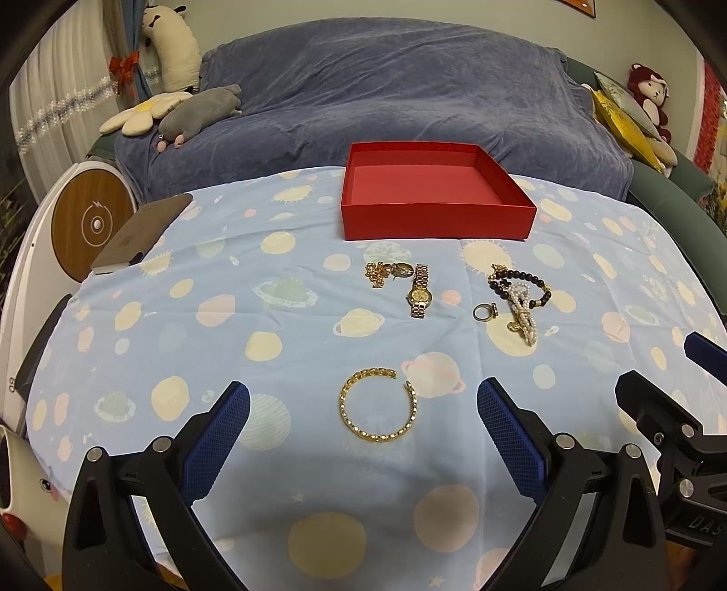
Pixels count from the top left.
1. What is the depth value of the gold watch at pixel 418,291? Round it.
11 inches
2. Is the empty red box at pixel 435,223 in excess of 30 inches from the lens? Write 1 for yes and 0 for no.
0
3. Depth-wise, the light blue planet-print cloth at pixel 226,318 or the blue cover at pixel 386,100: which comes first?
the light blue planet-print cloth
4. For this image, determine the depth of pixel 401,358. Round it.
9 inches
